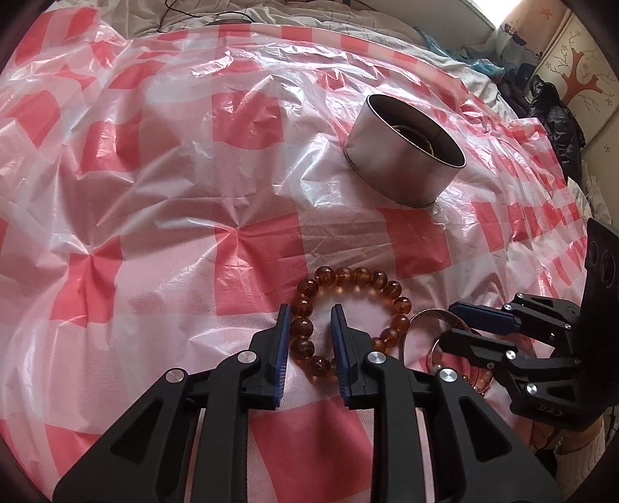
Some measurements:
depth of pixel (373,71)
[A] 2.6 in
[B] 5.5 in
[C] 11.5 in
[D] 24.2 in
[C]
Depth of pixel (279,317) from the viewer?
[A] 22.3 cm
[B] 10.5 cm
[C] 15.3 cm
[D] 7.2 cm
[B]
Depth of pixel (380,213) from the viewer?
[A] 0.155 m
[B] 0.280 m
[A]
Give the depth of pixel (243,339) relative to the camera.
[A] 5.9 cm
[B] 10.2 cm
[B]
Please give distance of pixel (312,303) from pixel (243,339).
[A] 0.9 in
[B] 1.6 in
[B]
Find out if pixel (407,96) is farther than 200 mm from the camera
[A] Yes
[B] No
[A]
